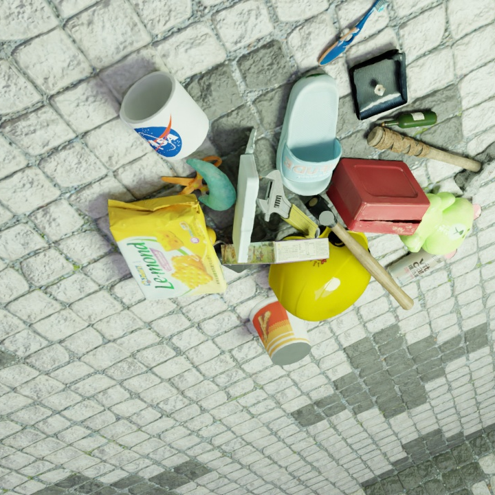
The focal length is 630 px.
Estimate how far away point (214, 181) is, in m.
1.02
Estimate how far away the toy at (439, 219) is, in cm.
132.3
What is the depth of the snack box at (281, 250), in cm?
117.5
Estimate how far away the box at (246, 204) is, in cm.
105.6
